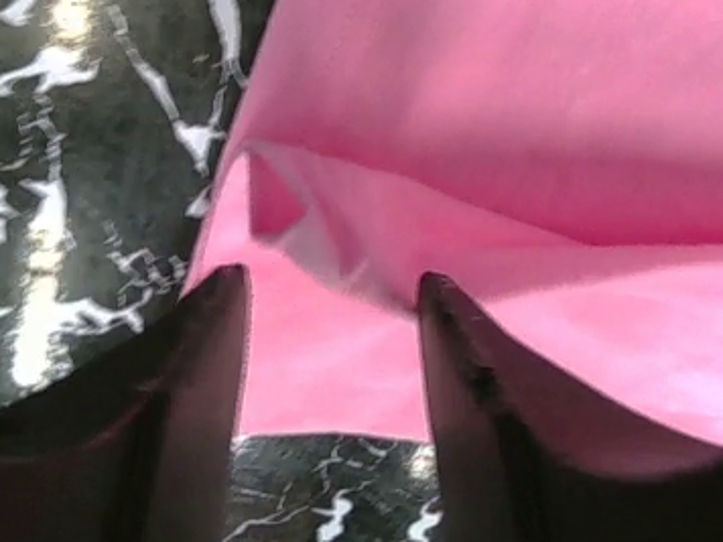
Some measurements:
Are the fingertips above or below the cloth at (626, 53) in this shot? The fingertips appear below the cloth at (626, 53) in the shot.
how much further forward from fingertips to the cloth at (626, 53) 4.9 cm from the fingertips.
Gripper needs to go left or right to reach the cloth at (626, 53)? For the cloth at (626, 53), it's right.
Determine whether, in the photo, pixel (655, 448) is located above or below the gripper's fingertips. Pixel (655, 448) appears below the gripper's fingertips in the photo.
